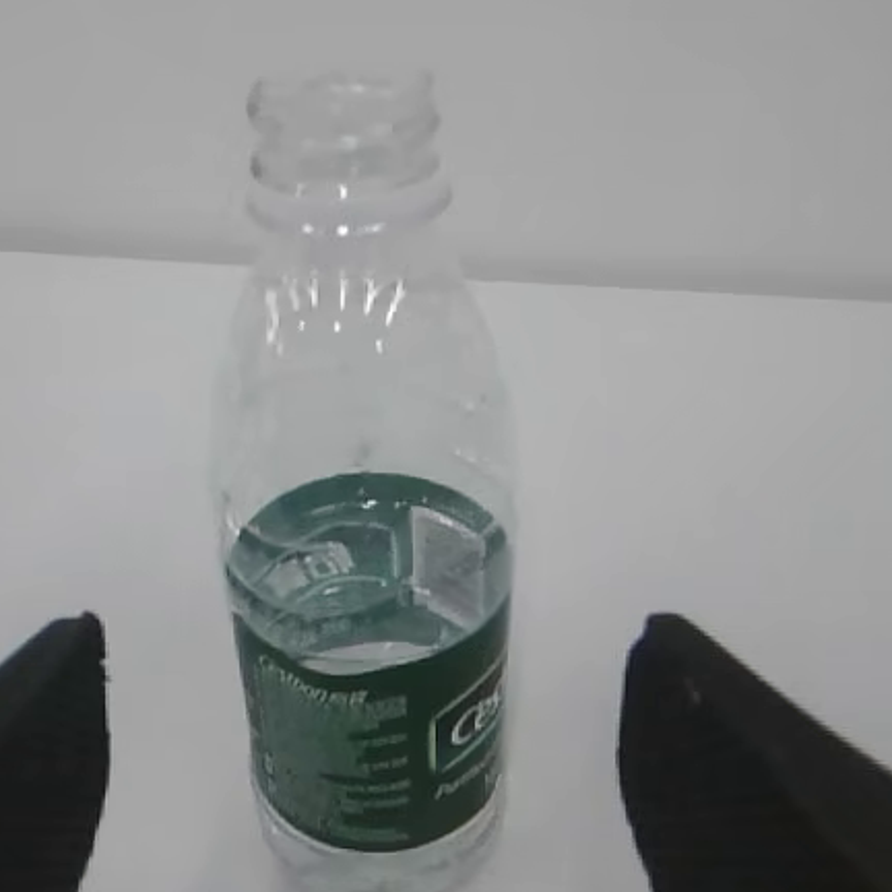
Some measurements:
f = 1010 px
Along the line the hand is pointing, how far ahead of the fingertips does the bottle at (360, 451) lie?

around 239mm

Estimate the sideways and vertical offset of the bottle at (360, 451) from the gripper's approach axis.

right 5mm, then down 85mm

